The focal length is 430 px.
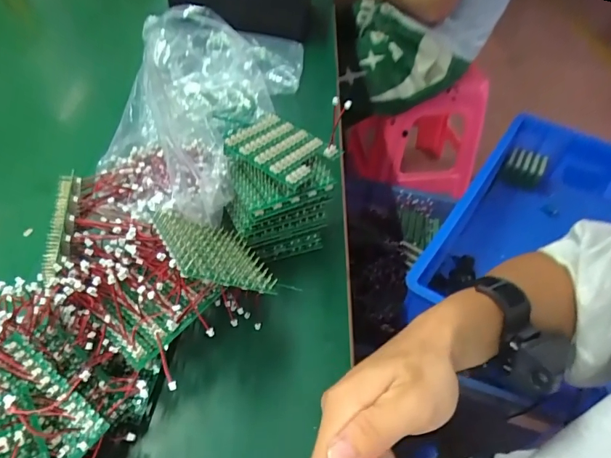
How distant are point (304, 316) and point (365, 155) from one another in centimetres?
106.4

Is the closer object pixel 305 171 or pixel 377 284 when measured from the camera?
pixel 305 171

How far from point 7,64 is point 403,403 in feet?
4.31

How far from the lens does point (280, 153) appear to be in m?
0.40

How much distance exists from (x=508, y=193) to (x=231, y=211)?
0.91 m

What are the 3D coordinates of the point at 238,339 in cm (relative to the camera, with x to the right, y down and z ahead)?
(-5.8, 9.6, 36.8)

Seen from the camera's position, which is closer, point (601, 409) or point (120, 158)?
point (601, 409)

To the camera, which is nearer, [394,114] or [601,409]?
[601,409]

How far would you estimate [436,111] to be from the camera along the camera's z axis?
136.3cm

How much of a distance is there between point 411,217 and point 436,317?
0.83 metres

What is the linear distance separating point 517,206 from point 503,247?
140 mm

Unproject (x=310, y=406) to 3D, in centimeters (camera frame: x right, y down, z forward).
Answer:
(0.4, 13.7, 33.0)

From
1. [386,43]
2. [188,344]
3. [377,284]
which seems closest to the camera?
[188,344]

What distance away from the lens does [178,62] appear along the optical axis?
2.035 ft

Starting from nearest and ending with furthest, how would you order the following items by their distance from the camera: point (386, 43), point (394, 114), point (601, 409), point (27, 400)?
point (27, 400), point (601, 409), point (386, 43), point (394, 114)

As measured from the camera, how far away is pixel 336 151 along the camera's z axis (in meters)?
0.42

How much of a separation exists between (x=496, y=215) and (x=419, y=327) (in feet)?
2.86

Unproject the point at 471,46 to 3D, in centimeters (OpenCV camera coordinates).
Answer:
(48.8, -53.8, 125.8)

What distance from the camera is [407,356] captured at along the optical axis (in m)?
0.25

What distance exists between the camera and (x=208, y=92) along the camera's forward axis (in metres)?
0.60

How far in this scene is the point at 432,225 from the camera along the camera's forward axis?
109.8cm

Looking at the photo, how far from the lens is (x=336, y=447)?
22.1 centimetres

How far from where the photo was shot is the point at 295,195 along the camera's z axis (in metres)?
0.38
